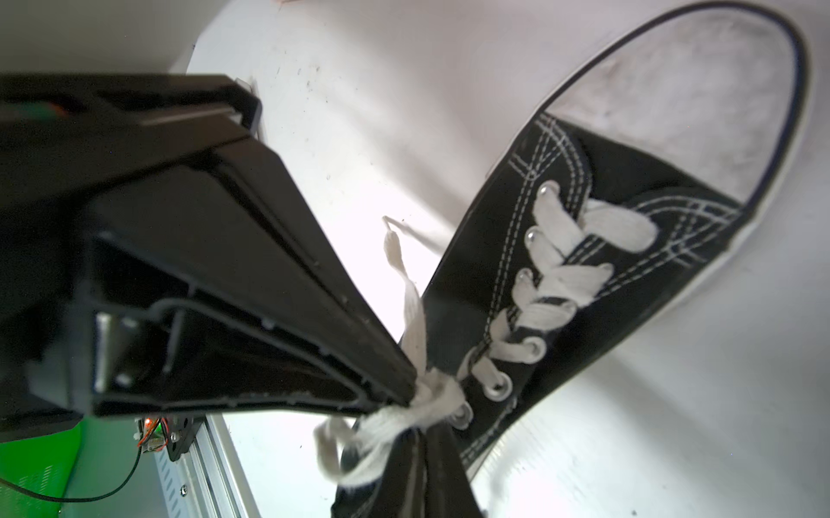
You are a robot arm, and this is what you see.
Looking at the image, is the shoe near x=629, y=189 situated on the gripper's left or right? Right.
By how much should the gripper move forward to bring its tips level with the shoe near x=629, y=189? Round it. Approximately 3 cm.
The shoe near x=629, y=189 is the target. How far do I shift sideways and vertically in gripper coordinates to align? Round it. Right 7 cm and up 6 cm.
